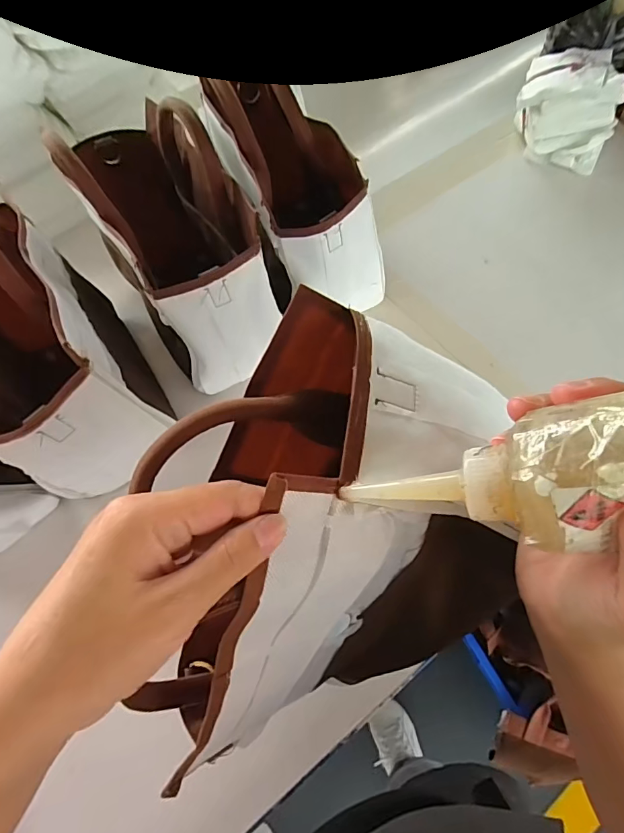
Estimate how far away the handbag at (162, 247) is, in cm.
46.7
